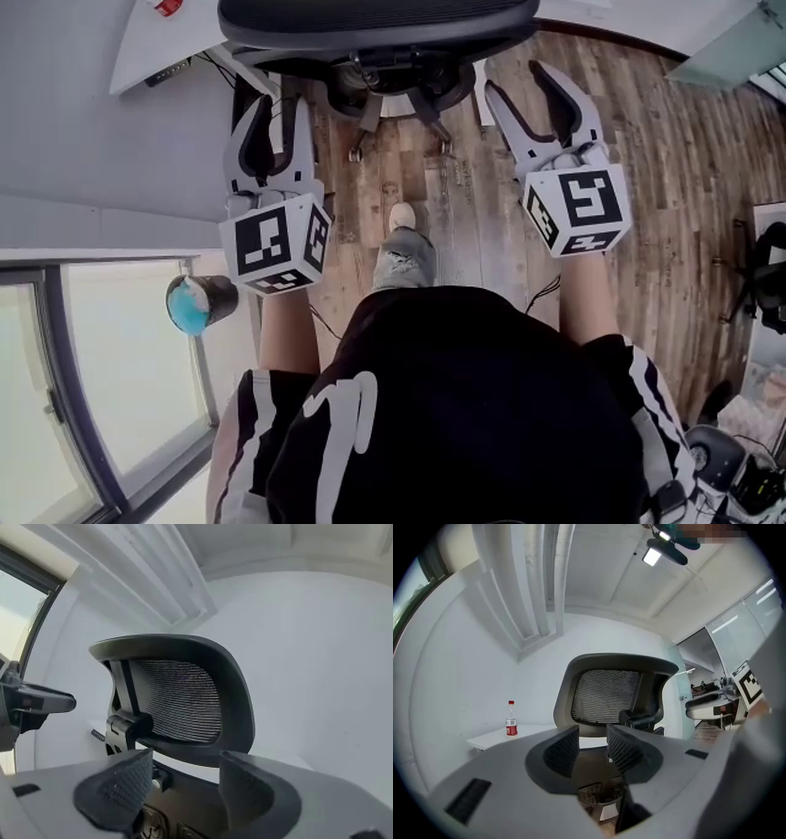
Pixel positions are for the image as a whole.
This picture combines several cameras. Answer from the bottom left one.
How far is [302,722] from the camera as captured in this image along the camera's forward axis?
2.432 ft

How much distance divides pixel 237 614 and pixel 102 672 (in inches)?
46.62

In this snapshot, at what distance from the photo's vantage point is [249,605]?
43.79 inches

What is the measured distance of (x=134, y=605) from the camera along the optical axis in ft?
3.36

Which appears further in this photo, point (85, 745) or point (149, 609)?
point (149, 609)

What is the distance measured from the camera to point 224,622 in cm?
117.3

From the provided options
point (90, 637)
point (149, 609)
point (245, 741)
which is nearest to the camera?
point (245, 741)

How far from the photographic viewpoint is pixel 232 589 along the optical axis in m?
1.23

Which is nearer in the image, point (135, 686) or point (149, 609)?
point (135, 686)

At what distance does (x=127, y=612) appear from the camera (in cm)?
97.7

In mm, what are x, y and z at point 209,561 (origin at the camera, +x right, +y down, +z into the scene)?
(210, -1789, 1682)

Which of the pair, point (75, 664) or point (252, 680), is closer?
point (75, 664)

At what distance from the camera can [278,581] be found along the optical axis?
1044 mm

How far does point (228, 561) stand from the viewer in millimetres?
1540

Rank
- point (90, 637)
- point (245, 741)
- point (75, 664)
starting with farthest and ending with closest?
point (90, 637) → point (75, 664) → point (245, 741)

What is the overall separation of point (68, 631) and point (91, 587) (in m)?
0.35

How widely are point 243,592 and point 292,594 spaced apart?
45.1 cm

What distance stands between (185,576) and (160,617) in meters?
0.52

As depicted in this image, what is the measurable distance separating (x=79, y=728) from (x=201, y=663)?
970 millimetres

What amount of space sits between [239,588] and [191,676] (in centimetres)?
145.5

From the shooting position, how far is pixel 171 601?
1.19m

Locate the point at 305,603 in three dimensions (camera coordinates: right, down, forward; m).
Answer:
(0.909, -0.652, 0.894)

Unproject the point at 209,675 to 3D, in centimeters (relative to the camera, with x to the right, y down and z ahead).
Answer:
(1.4, -0.7, 15.5)
